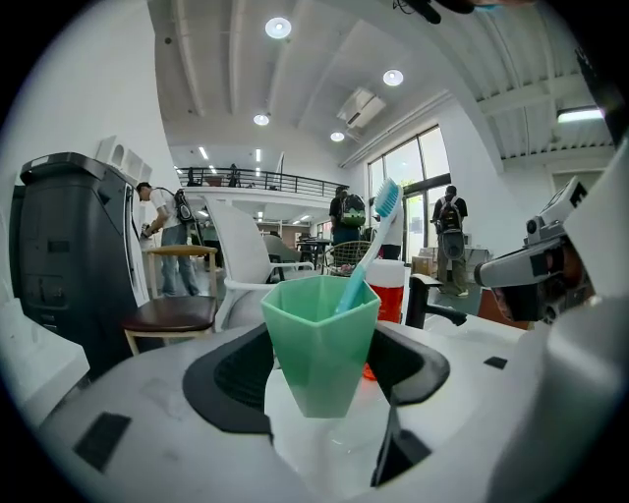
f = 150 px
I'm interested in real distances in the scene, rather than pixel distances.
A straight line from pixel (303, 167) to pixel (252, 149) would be 220 cm long.
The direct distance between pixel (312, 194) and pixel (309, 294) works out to 634 cm.
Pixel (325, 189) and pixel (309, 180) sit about 82 cm from each other.
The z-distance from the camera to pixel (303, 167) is 566 cm.
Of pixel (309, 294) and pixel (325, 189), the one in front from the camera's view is pixel (309, 294).
